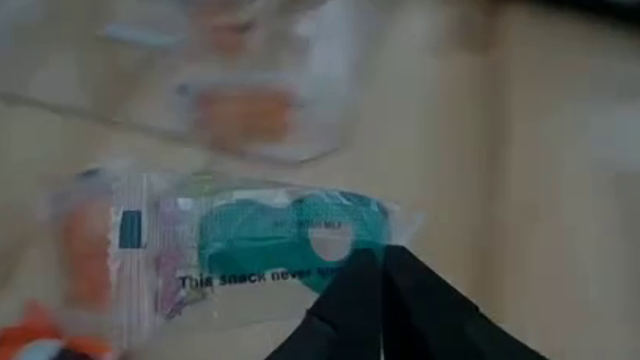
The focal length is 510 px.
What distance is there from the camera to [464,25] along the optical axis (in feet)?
1.055

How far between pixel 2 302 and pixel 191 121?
0.108 meters

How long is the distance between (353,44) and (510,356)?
254mm

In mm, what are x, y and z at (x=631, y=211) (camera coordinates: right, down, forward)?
(152, 15, 249)

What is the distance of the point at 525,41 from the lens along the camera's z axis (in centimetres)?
32.0

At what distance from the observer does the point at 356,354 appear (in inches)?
2.48

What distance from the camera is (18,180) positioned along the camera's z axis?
213 mm

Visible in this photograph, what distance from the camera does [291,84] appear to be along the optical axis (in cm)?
26.4

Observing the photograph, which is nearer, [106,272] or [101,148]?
[106,272]

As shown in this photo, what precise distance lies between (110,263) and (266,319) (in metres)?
0.063

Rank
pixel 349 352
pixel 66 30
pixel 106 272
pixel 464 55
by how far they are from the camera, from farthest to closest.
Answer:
pixel 464 55 > pixel 66 30 > pixel 106 272 > pixel 349 352

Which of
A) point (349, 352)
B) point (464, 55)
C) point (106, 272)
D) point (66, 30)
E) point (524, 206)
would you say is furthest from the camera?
point (464, 55)

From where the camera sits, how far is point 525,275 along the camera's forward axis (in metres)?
0.219

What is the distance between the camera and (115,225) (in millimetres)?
205

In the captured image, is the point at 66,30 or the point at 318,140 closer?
the point at 318,140

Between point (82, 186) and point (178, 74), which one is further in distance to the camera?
point (178, 74)

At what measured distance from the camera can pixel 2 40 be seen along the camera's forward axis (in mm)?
260

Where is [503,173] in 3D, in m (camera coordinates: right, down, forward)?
(0.091, -0.003, 0.252)

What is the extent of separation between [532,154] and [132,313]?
203 millimetres

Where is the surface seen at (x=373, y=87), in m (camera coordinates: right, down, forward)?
(0.029, -0.050, 0.277)

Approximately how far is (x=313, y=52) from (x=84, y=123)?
0.125 meters

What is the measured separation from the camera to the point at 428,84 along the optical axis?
0.933ft

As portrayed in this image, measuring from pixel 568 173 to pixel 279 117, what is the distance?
14.8cm
